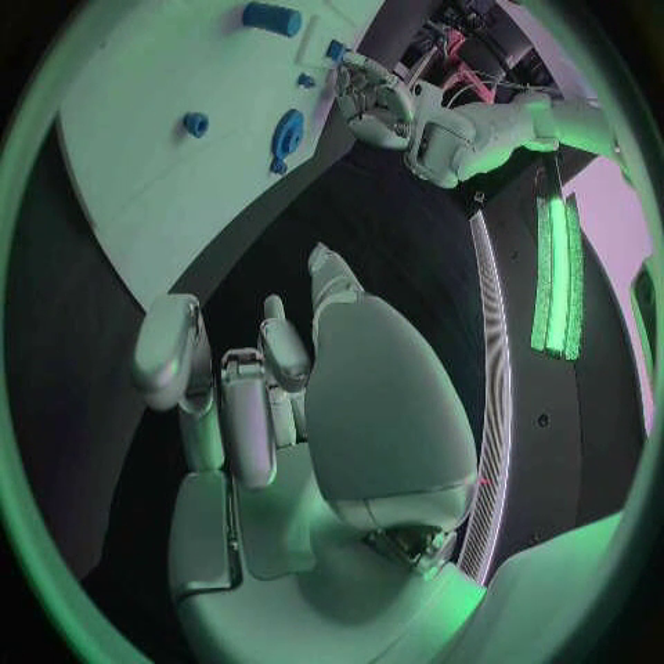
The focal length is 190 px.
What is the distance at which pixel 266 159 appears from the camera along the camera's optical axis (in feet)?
0.673

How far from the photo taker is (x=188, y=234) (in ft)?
0.501

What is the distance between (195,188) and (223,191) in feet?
0.152

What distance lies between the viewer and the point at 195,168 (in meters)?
0.112

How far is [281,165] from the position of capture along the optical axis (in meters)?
0.224

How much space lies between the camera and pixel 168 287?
15.9 centimetres

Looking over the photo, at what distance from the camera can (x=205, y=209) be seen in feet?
0.515

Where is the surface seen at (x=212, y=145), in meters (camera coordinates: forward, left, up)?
(0.114, 0.100, 0.129)

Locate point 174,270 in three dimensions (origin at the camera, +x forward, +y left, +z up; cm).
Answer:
(15.9, 16.5, 5.2)

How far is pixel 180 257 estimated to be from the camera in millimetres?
158

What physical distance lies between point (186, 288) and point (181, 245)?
0.067 metres

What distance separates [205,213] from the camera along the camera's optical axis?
161 mm

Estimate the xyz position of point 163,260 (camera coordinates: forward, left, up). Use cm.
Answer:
(13.4, 15.8, 5.4)

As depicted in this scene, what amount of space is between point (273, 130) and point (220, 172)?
8.5 cm

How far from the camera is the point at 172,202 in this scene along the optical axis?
10.9 centimetres
